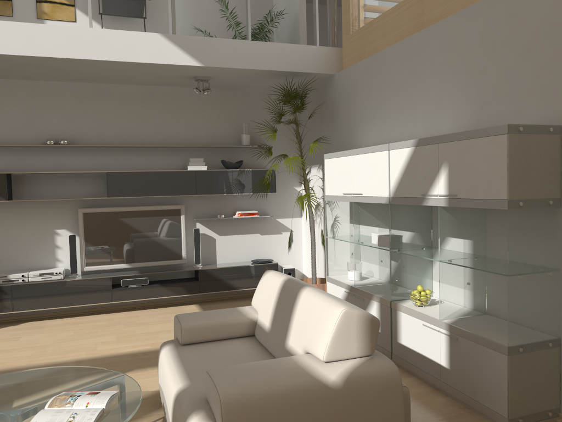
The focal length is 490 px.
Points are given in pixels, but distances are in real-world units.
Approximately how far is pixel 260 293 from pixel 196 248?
286 cm

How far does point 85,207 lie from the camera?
18.8 feet

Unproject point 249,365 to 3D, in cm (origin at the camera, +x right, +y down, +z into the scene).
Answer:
(-15, 75, 238)

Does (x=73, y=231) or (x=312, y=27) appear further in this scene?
(x=312, y=27)

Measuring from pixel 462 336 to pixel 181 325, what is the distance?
1.81m

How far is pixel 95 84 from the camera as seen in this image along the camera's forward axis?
5.71 meters

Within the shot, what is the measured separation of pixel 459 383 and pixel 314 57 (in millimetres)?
3725

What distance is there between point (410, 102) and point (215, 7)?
4.24m

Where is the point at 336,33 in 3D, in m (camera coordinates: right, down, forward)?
(0.66, -2.09, 5.75)

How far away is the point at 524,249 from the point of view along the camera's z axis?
277 centimetres

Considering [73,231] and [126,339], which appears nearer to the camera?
[126,339]

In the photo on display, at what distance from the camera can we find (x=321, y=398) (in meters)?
2.20

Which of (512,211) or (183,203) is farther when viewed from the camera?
(183,203)

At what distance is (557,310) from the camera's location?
287 centimetres

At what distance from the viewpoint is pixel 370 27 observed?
497cm

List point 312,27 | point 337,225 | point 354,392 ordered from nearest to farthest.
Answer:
point 354,392 < point 337,225 < point 312,27

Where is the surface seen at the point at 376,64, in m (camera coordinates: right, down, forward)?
(0.93, -1.42, 4.70)

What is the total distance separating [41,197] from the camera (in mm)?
5570

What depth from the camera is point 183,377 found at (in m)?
2.64

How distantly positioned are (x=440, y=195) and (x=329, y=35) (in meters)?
3.21

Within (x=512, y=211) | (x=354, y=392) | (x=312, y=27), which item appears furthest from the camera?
(x=312, y=27)

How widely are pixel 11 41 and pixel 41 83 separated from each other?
111cm

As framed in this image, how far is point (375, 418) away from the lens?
228cm
